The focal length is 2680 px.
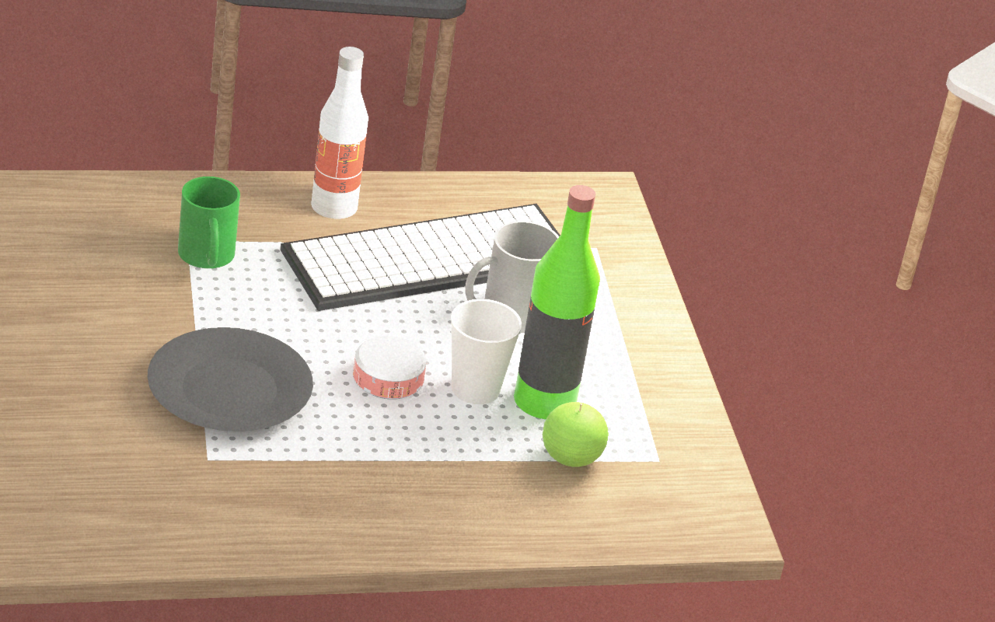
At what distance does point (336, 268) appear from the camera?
10.891ft

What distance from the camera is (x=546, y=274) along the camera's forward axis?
3.06 meters

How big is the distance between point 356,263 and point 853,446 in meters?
1.52

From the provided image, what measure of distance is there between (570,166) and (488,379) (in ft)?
6.81

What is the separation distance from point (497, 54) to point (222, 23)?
633 mm

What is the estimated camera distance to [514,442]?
10.234ft

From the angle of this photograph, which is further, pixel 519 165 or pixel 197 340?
pixel 519 165

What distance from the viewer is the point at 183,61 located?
5.30 metres

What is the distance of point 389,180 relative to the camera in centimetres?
351.5

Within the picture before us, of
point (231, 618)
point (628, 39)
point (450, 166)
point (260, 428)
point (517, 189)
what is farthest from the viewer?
point (628, 39)

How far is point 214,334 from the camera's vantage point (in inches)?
125.27

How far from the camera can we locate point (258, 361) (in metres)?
3.17

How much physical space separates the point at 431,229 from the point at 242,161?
5.554ft

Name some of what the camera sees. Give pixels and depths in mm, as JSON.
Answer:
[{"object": "mug", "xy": [208, 221], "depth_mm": 3268}, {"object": "bottle", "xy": [560, 314], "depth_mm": 3067}]

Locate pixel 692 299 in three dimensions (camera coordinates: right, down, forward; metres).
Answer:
(0.355, -0.021, 4.878)

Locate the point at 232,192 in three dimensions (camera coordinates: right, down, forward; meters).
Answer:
(-0.327, -0.147, 3.308)

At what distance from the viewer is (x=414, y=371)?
3144 millimetres

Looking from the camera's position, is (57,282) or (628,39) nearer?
(57,282)
